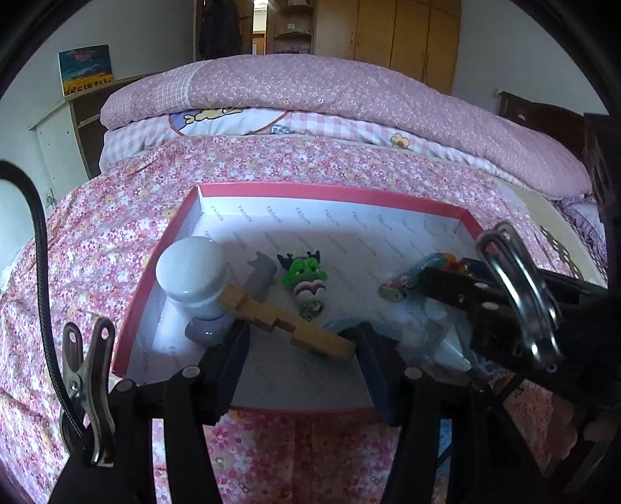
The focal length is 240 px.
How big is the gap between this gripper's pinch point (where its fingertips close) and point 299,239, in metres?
0.086

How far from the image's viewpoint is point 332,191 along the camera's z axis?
20.5 cm

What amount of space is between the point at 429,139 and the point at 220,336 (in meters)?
0.601

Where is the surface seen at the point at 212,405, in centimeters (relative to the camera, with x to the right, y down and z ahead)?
(-2.9, 4.6, 6.5)

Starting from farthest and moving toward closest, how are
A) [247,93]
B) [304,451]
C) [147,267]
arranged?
1. [247,93]
2. [147,267]
3. [304,451]

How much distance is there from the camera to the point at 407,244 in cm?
20.5

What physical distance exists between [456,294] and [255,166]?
273 millimetres

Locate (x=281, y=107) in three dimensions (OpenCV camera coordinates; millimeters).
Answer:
(-38, -327, 414)

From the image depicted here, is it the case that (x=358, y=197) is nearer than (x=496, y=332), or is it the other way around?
(x=496, y=332)

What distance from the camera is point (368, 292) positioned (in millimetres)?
166

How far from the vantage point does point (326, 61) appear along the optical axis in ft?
1.363

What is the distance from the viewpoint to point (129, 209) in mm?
225

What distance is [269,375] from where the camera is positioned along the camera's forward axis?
12.3 centimetres

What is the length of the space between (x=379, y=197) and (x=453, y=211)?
0.298 ft

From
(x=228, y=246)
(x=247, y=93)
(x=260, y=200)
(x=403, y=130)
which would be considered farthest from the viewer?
(x=403, y=130)

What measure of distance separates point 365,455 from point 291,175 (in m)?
0.288

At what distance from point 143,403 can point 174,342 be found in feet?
0.238

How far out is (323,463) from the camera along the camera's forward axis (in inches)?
3.59

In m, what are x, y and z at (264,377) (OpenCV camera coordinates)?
(-0.020, 0.063, 0.122)

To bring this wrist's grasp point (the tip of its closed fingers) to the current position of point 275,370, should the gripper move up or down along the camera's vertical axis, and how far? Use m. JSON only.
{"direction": "down", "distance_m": 0.025}

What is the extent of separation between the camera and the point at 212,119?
423mm

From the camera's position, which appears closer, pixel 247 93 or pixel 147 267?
pixel 147 267

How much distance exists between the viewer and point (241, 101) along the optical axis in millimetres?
394

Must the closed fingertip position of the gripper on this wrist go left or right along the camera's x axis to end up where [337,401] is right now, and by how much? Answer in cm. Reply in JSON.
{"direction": "right", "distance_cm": 2.1}

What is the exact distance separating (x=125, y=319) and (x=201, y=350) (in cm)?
5.0

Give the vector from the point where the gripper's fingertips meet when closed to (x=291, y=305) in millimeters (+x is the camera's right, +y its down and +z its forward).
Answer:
(-6, -9, 23)

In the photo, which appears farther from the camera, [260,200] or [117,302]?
[260,200]
